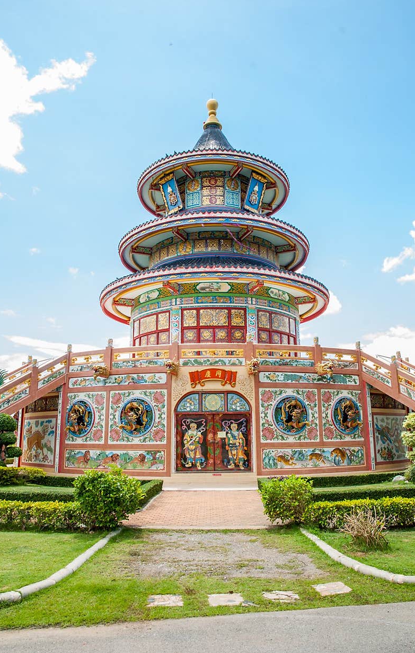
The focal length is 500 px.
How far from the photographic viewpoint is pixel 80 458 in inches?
1027

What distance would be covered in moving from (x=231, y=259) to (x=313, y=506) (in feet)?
68.4

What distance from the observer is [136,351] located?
2640cm

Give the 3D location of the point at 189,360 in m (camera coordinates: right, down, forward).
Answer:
(-0.92, 1.72, 25.57)

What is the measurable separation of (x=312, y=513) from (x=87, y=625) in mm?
7998

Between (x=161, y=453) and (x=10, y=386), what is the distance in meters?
8.96

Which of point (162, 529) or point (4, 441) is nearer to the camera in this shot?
point (162, 529)

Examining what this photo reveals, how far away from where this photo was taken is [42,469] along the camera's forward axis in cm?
2645

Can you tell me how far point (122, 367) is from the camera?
2626 cm

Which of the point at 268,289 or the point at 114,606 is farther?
the point at 268,289

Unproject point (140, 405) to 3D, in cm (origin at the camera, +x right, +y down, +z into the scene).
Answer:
(-341, 401, 2537)

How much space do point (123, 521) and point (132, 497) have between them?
5.43 ft

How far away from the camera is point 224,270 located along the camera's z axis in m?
29.5

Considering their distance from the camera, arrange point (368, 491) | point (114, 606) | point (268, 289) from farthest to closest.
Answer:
point (268, 289)
point (368, 491)
point (114, 606)

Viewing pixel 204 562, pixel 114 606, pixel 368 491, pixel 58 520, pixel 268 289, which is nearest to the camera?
pixel 114 606

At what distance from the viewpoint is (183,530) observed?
45.5 feet

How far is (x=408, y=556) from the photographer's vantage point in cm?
1030

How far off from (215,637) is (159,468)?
18373 mm

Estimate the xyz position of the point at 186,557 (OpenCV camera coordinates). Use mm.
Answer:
(-471, 5135, 11035)

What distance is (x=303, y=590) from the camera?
8.41 meters

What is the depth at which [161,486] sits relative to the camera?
21355 millimetres

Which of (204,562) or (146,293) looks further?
(146,293)

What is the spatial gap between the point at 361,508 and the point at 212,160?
26087 millimetres
